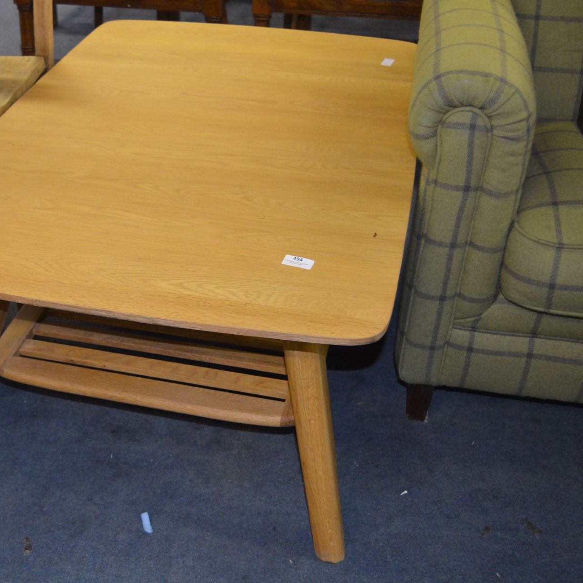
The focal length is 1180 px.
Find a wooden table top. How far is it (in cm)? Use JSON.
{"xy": [184, 183], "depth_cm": 163.3}
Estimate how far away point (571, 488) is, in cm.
174.9
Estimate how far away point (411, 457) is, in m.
1.81
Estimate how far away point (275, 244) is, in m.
1.51
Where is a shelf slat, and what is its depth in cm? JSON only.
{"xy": [147, 393], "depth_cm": 168.9}
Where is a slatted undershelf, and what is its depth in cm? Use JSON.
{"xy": [147, 366], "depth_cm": 175.7}
